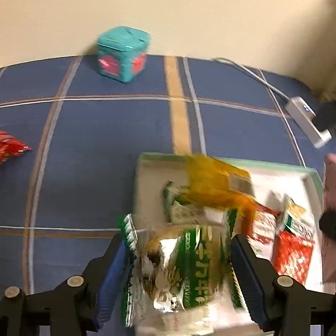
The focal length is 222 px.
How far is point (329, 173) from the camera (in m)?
0.142
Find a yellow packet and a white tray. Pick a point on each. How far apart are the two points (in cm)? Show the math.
Yellow packet: pixel (215, 179), depth ≈ 22.7 cm
White tray: pixel (150, 169), depth ≈ 28.9 cm
Offset across the image ≈ 7.6 cm
Depth offset = 28.9 − 22.7 = 6.2 cm
Distance = √(offset across the image² + depth offset²) = √(7.6² + 6.2²) = 9.8 cm
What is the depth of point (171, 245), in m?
0.102
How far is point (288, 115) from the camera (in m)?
0.420
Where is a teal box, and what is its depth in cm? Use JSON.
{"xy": [122, 55], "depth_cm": 31.4}
